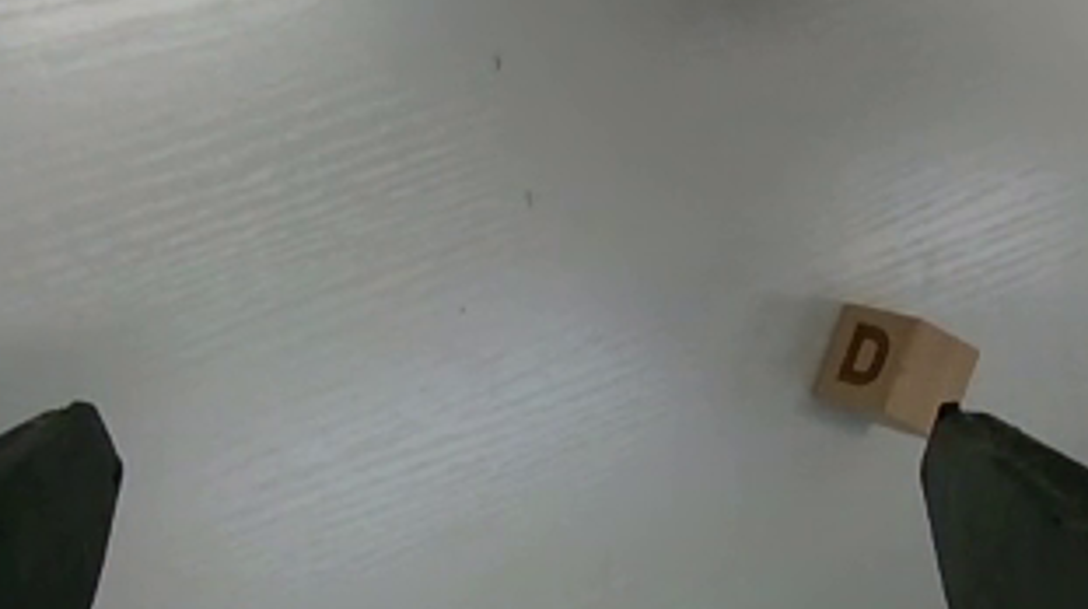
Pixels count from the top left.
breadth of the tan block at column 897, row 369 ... 4 centimeters
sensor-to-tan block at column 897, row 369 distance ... 38 centimeters
